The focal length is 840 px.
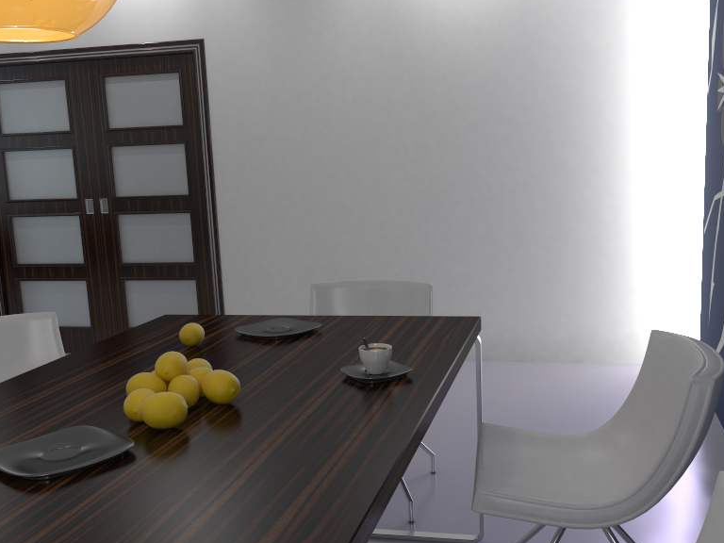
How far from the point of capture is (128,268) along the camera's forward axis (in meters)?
5.76

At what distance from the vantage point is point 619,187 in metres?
4.85

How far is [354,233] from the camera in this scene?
530cm

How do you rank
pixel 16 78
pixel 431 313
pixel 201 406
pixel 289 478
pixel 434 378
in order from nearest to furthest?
pixel 289 478 < pixel 201 406 < pixel 434 378 < pixel 431 313 < pixel 16 78

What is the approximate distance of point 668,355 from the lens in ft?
7.29

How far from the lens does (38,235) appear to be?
592cm

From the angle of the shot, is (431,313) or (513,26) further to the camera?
(513,26)

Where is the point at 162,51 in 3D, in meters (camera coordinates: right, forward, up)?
(-1.27, 5.43, 1.40)

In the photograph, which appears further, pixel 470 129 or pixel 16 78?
pixel 16 78

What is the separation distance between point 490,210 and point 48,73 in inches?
121

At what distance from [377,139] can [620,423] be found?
3168mm

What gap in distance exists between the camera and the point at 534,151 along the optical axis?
4.95 meters

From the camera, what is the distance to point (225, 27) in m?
5.31

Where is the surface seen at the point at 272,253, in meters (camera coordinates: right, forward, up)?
(-0.58, 5.46, 0.12)

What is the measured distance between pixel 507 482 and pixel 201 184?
3.86 metres

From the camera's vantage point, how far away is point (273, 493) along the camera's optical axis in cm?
135

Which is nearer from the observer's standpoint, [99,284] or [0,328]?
[0,328]

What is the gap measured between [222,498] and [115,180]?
185 inches

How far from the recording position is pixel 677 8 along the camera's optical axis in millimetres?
4641

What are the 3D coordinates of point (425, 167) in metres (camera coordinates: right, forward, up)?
(0.39, 5.13, 0.63)

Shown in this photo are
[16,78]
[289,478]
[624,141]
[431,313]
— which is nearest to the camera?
[289,478]

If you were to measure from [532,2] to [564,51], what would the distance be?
334 mm

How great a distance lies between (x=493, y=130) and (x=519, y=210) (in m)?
0.50
